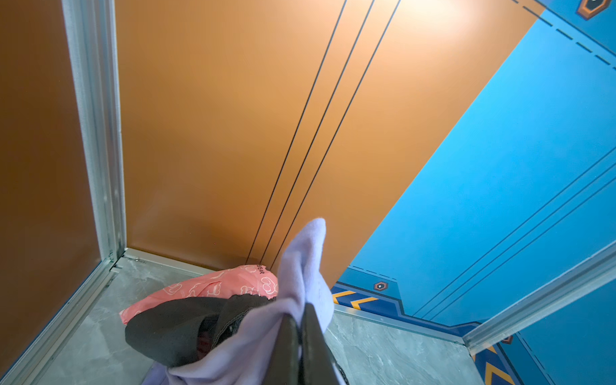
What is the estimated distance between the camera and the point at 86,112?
14.91 inches

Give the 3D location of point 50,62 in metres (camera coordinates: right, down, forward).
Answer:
(-0.361, -0.170, 0.302)

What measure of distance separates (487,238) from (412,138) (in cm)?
37.1

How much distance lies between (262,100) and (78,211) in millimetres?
430

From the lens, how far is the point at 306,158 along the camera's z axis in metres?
0.47

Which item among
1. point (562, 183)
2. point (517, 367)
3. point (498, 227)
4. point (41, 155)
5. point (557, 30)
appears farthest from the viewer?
point (517, 367)

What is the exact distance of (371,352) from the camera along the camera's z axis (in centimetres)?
66.1

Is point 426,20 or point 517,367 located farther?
point 517,367

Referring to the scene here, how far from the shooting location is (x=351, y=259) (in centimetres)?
64.9

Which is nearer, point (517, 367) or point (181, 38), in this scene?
point (181, 38)

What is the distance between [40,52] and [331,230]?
576 mm

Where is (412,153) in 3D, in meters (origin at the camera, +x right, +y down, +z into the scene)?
(0.216, -0.076, 0.470)

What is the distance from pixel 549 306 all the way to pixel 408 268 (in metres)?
0.46

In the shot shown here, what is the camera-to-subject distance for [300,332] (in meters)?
0.08

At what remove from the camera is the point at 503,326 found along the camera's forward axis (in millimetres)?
792

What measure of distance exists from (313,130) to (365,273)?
0.45 metres

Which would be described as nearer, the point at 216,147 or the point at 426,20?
the point at 426,20

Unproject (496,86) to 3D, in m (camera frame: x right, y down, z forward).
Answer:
(0.332, -0.176, 0.402)

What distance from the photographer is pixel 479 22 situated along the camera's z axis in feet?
1.15

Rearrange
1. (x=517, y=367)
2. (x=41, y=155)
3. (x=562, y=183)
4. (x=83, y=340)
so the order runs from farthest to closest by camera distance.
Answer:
1. (x=517, y=367)
2. (x=562, y=183)
3. (x=83, y=340)
4. (x=41, y=155)

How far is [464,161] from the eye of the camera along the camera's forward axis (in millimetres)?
482

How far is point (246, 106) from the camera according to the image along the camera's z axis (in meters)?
0.41

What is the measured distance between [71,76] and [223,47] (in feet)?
0.78
